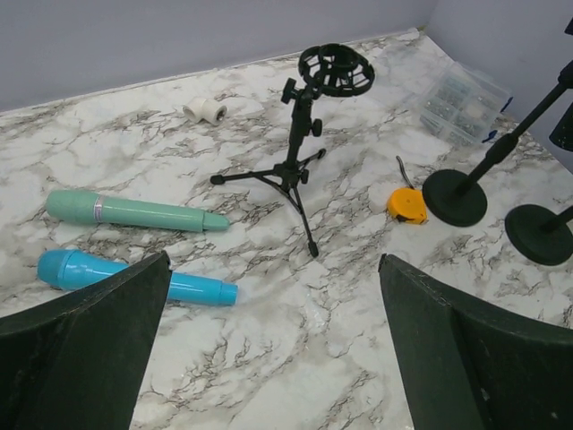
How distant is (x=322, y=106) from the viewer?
0.669 metres

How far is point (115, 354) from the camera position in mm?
104

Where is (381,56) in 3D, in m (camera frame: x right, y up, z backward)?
(0.208, 0.363, -0.779)

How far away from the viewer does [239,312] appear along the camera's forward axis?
17.67 inches

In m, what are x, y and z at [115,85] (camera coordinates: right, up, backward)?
(-0.310, 0.239, -0.623)

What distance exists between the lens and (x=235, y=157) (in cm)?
57.7

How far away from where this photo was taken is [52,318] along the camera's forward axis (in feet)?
0.266

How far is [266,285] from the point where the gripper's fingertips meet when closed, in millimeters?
331

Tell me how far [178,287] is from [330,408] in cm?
23.0

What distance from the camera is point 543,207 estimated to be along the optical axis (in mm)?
592

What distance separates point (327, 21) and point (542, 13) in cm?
40.9

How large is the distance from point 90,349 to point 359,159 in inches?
22.29

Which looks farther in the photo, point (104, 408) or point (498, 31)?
point (498, 31)

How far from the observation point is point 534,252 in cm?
54.5

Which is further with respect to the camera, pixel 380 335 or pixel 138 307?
pixel 380 335

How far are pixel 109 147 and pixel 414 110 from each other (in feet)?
1.851

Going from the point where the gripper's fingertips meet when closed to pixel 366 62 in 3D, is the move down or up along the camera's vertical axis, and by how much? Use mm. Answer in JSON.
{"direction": "up", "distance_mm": 222}

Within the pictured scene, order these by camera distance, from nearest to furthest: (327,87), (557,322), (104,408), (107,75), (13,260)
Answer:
(104,408) → (327,87) → (13,260) → (557,322) → (107,75)

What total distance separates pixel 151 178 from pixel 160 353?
259 mm

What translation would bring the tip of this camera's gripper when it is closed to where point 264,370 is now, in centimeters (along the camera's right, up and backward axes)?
(-2.3, -16.2, -26.9)

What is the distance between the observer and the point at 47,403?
2.96 inches

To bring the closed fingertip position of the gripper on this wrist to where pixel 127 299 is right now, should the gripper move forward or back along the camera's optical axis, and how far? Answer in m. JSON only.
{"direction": "back", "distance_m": 0.037}

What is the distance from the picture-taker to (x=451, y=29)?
831mm

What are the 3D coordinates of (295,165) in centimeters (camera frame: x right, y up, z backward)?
(1.0, 7.5, -48.9)

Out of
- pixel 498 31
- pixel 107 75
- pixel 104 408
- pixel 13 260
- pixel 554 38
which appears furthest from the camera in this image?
pixel 498 31

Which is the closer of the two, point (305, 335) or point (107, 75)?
point (305, 335)

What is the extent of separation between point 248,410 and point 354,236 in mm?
275
